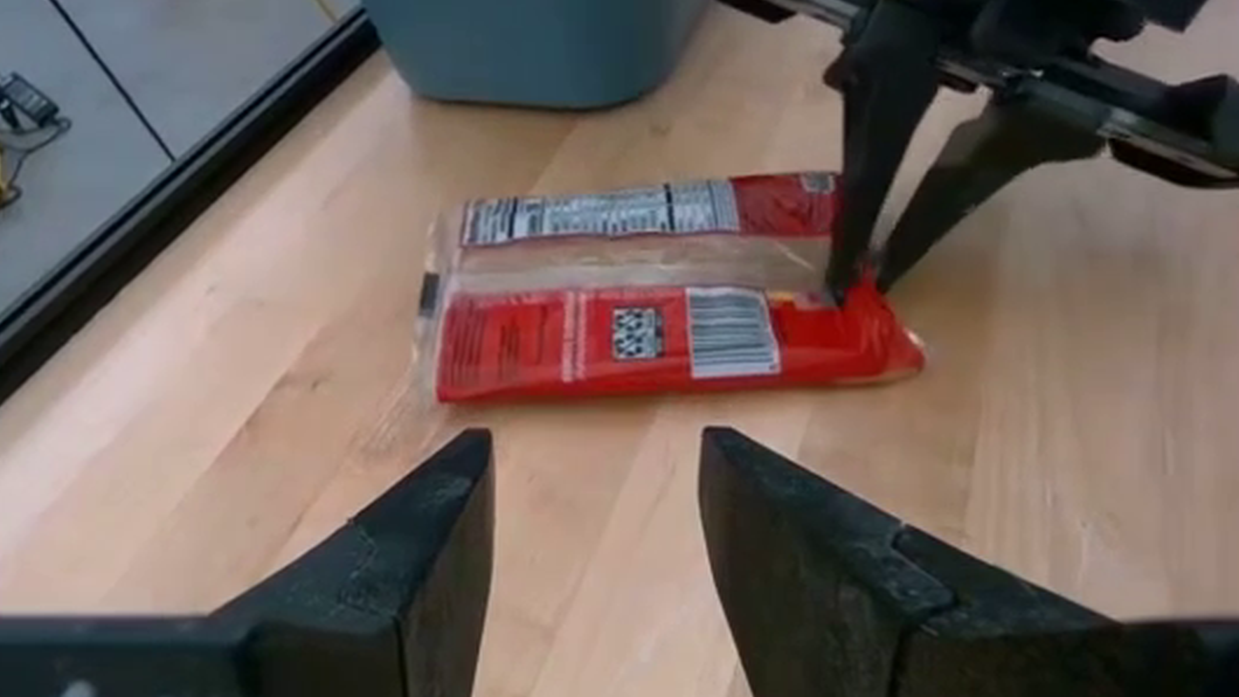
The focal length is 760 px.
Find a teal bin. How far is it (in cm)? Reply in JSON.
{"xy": [555, 31], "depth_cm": 34.1}
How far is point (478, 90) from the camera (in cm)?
38.5
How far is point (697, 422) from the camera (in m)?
0.246
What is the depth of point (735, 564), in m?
0.091
